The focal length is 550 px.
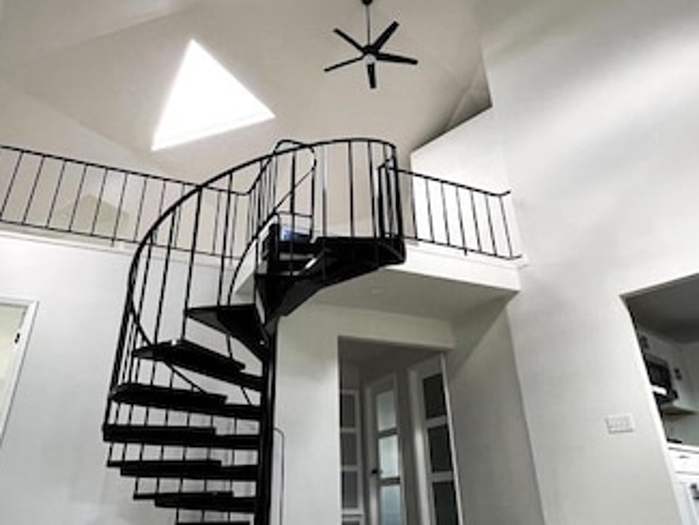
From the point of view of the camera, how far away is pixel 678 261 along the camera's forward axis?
13.8 feet

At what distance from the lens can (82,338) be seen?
14.7 feet

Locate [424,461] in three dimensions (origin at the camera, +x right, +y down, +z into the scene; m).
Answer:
(0.81, 2.09, 6.43)

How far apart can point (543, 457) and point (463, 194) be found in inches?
124

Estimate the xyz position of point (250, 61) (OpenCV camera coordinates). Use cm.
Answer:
(-123, -252, 648)

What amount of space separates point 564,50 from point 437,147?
8.17 ft

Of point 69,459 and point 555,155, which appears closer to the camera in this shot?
point 69,459

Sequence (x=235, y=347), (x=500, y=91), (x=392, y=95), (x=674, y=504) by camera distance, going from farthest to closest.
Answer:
(x=392, y=95)
(x=500, y=91)
(x=235, y=347)
(x=674, y=504)

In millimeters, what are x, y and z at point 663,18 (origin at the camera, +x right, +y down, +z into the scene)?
(2709, -2129, 4540)

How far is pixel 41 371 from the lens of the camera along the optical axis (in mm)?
4270

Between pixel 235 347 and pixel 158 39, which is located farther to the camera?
pixel 158 39

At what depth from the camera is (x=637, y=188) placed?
4509mm

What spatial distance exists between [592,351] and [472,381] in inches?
56.5

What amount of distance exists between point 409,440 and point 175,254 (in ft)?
11.2

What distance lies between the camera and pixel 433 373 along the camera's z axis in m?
6.39

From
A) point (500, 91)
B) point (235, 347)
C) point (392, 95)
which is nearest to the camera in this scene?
point (235, 347)

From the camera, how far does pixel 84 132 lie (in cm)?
647

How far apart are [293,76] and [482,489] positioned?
5.01 metres

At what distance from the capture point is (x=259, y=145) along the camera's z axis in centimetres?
743

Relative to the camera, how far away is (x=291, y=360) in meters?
5.07

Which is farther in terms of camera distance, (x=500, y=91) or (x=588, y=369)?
(x=500, y=91)

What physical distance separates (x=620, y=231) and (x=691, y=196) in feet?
1.93

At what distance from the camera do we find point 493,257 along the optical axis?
5296 mm
